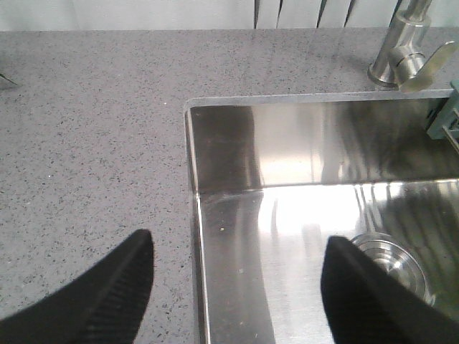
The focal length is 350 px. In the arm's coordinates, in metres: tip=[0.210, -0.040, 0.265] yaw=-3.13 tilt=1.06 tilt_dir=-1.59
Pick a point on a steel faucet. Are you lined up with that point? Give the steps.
Steel faucet: at (400, 66)
Spot straight below the gripper: below the picture
Offset right in the picture ≈ 0.240 m
Offset up in the picture ≈ 0.310 m
Picture right, in the arm's axes = (cos(yaw), sin(yaw)) = (cos(-3.13), sin(-3.13)) = (-1.000, -0.012)
Picture up, in the arm's axes = (-sin(yaw), cos(yaw)) = (0.012, -1.000)
Move = offset right · picture right + offset up · picture up = 0.240 · (-1.000, -0.012) + 0.310 · (0.012, -1.000) = (-0.236, -0.313) m
Goal = tip + move = (0.210, -0.040) + (-0.236, -0.313) = (-0.026, -0.353) m
Distance to move = √((-0.236)² + (-0.313)²) = 0.392 m
Lined up (within 0.02 m)? 0.392 ≥ 0.02, so no
